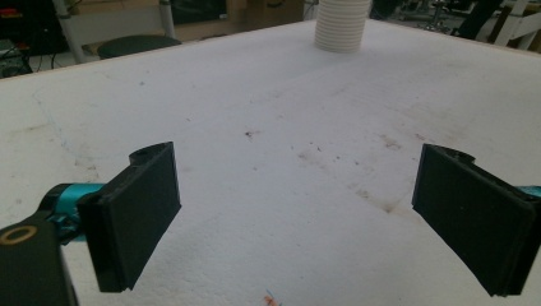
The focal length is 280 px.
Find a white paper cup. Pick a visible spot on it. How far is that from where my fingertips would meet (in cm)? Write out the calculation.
Where the fingertips would meet: at (294, 171), depth ≈ 11.4 cm
White paper cup: at (342, 14), depth ≈ 38.0 cm
Forward = object depth - fingertip depth = 38.0 - 11.4 = 26.6 cm
Right of the fingertips ≈ 9.0 cm
Down from the fingertips ≈ -19.9 cm
Total distance = sqrt(forward^2 + right^2 + down^2) = sqrt(26.6^2 + 9.0^2 + (-19.9)^2) = 34.4 cm
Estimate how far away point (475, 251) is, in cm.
7.2
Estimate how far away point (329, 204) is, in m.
0.168
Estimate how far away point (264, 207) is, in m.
0.165
